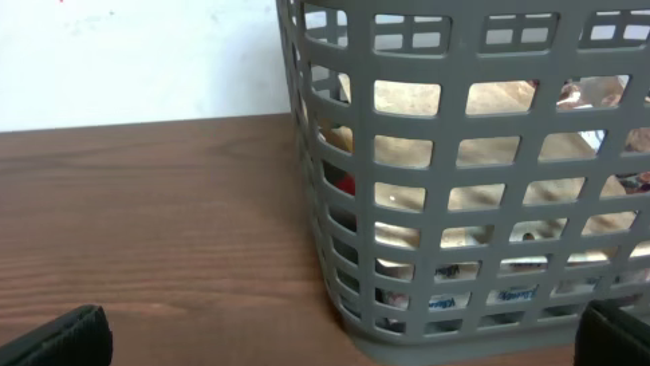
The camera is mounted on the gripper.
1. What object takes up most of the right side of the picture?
A gray plastic basket
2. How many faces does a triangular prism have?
A triangular prism has five faces.
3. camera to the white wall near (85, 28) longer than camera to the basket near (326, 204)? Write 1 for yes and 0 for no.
1
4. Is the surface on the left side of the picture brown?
Yes, the surface on the left is brown.
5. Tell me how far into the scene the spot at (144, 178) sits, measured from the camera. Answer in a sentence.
It's roughly 47.1 centimetres from the lens.
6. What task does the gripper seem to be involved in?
Possibly putting items in or taking them out of a container
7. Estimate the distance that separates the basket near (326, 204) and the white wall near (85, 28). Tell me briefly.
Straight line: 47.3 centimetres.
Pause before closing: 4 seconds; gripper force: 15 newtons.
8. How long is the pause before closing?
4 seconds
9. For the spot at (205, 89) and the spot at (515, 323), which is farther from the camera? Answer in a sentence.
It would be the spot at (205, 89).
